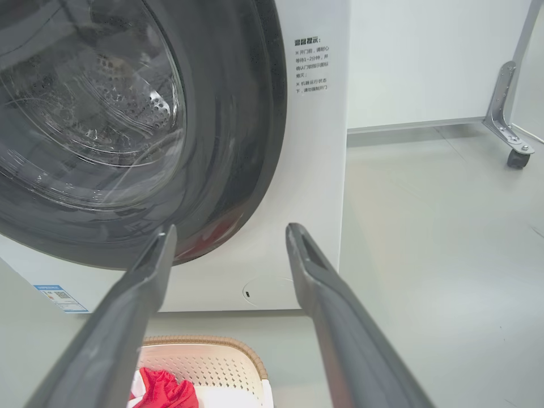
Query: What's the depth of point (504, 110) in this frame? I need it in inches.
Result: 37.1
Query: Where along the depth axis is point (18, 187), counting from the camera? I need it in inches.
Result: 14.2
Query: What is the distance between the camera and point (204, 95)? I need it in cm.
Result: 28.5
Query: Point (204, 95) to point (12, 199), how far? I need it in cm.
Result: 32.6
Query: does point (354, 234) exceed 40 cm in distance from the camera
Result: Yes
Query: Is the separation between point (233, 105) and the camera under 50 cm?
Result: Yes
